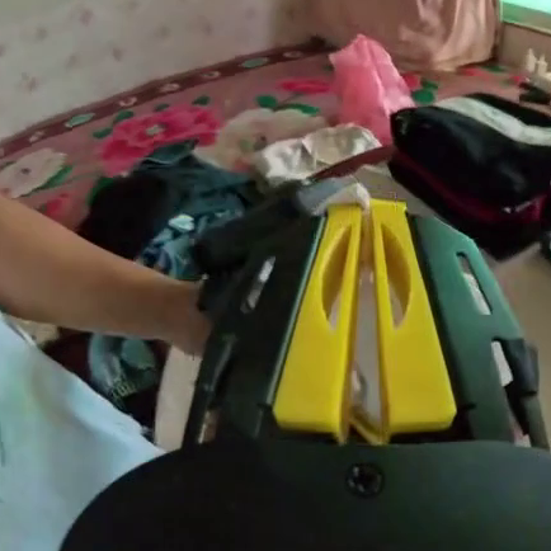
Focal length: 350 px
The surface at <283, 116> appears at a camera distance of 5 ft.
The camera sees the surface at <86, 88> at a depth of 8 ft.
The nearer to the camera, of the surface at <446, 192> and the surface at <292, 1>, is the surface at <446, 192>.
